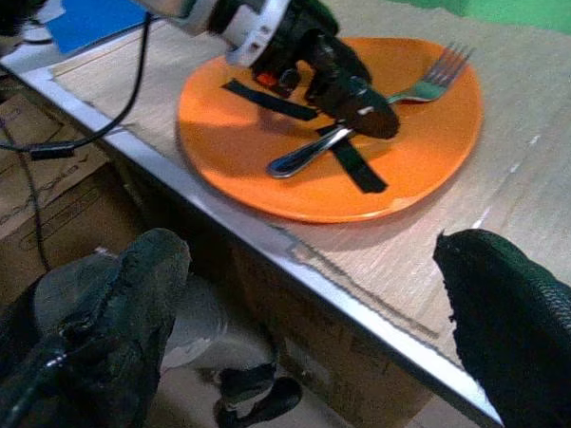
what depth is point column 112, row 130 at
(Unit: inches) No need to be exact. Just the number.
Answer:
13
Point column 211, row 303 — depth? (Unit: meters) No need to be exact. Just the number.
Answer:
0.42
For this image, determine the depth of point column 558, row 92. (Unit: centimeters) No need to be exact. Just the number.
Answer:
30
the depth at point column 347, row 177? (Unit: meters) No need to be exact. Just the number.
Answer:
0.25
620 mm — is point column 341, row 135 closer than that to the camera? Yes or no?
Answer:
Yes.
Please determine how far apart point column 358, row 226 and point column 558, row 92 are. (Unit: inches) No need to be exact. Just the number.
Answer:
8
